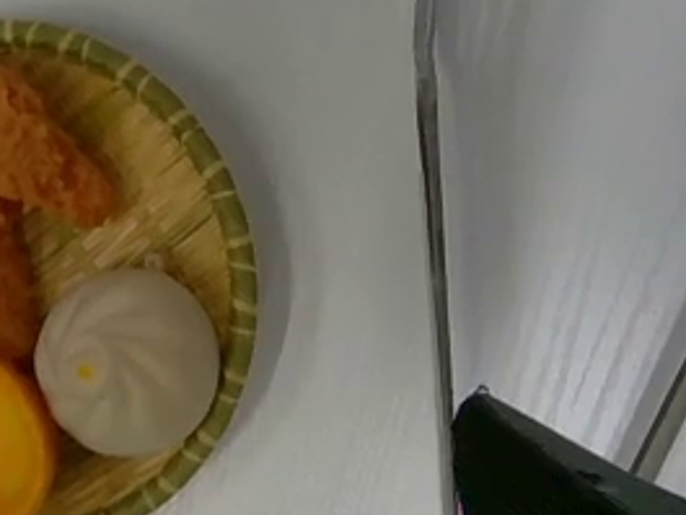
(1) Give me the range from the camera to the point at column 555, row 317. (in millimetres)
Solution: 326
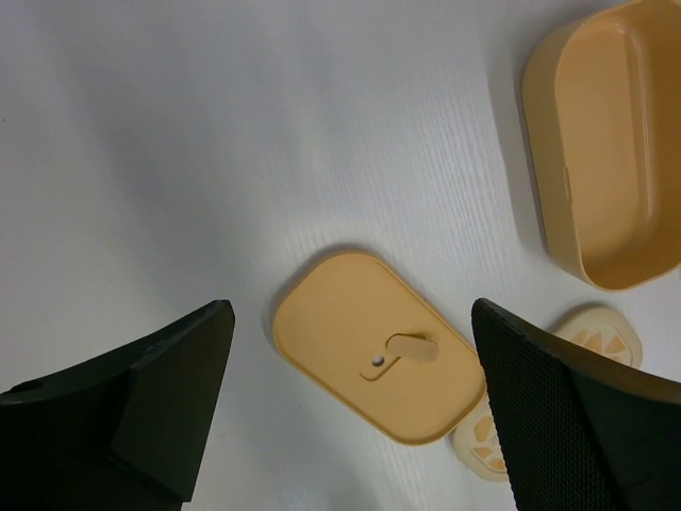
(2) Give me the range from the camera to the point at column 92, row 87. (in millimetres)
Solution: 238
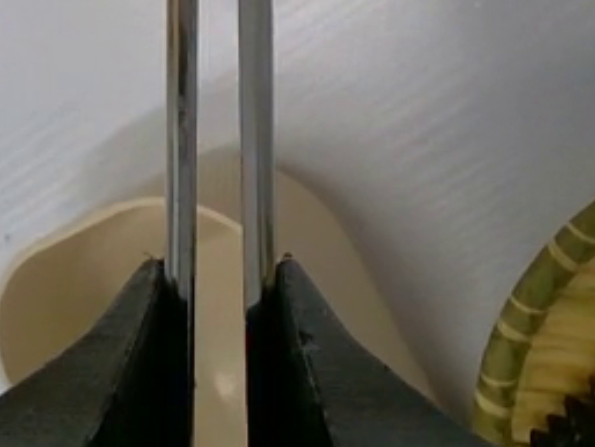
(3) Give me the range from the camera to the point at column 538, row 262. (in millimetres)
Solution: 208
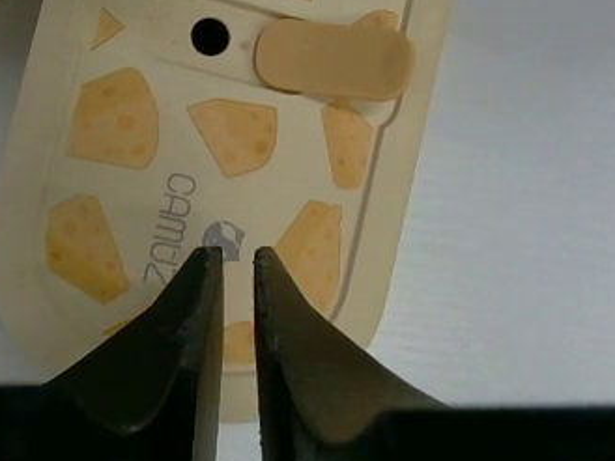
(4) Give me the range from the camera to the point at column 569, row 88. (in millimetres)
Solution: 258
